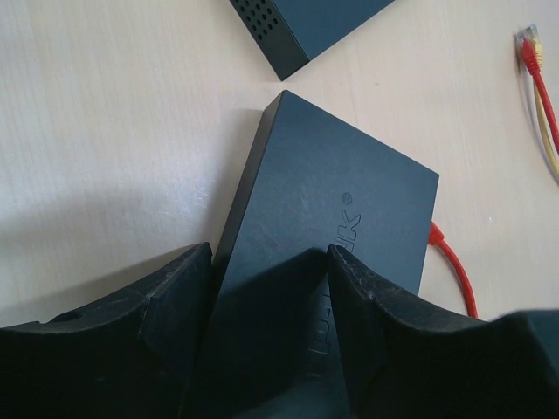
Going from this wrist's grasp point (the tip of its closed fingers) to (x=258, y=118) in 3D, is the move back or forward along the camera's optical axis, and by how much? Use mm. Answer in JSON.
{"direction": "forward", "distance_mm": 22}

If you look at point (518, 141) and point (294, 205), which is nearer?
point (294, 205)

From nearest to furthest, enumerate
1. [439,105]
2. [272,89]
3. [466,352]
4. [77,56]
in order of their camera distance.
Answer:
1. [466,352]
2. [77,56]
3. [272,89]
4. [439,105]

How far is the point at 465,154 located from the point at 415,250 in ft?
0.472

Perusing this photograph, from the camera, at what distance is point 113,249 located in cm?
13.3

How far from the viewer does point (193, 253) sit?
132 mm

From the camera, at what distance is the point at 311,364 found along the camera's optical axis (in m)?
0.140

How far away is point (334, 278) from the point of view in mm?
130

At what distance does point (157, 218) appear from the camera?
0.143 m

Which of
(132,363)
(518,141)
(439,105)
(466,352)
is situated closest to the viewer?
(466,352)

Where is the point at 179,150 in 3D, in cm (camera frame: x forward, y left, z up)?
(14.9, 4.5, 2.8)

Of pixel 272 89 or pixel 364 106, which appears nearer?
pixel 272 89

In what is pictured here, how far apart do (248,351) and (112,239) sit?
68mm

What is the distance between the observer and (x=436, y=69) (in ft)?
0.842

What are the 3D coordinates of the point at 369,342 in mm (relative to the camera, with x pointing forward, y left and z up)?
(80, -21, -30)

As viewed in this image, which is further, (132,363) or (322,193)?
(322,193)

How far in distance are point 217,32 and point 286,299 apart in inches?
5.02

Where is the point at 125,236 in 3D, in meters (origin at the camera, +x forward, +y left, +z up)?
(0.136, 0.062, -0.009)

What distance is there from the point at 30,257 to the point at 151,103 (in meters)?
0.075

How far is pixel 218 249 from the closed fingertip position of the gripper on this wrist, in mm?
23

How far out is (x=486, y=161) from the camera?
0.288 m

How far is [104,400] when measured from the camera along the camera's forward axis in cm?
6.6

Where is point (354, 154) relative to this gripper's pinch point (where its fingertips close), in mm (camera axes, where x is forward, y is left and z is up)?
(9, -39, 44)

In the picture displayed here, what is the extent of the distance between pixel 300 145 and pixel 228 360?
3.57 inches

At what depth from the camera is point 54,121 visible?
0.409 feet

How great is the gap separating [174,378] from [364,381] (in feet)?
0.181

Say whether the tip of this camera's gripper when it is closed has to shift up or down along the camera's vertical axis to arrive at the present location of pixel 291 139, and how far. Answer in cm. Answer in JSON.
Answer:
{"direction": "up", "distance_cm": 4.8}
